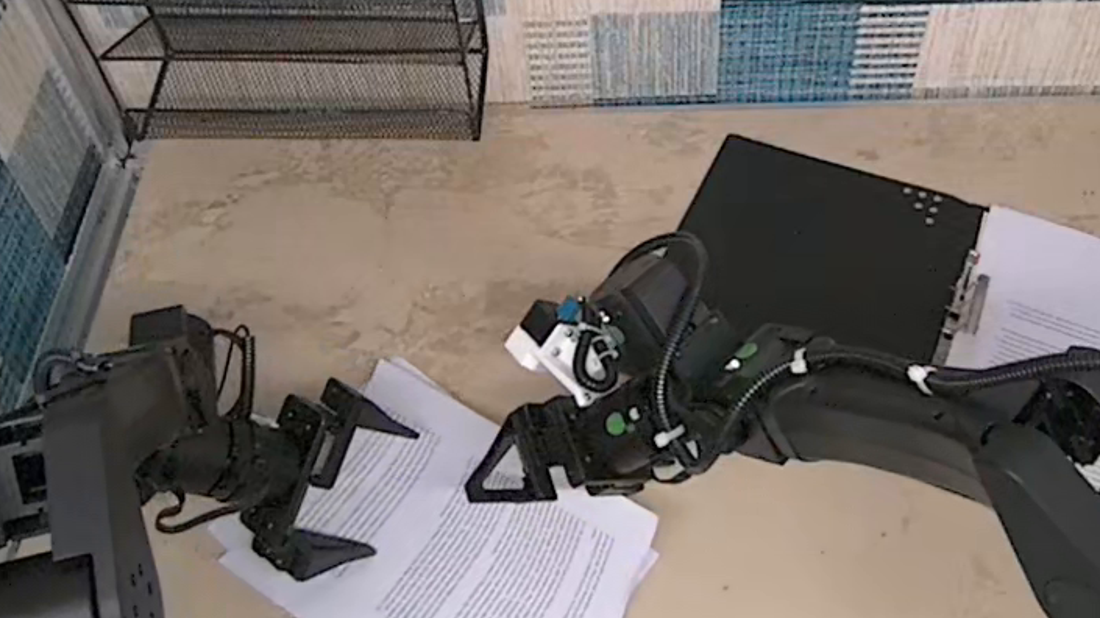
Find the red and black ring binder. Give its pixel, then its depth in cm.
(857, 259), 111.4 cm
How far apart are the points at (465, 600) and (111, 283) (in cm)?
47.8
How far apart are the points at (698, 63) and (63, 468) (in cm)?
83.0
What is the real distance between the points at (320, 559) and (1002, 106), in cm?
81.1
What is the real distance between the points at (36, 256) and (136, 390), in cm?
56.6
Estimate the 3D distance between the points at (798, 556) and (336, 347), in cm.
44.4
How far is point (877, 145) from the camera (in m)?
1.211
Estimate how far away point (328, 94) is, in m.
1.242
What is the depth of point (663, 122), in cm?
123.0
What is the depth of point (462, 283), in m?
1.107
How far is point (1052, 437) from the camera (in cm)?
59.2
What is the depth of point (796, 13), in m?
1.190
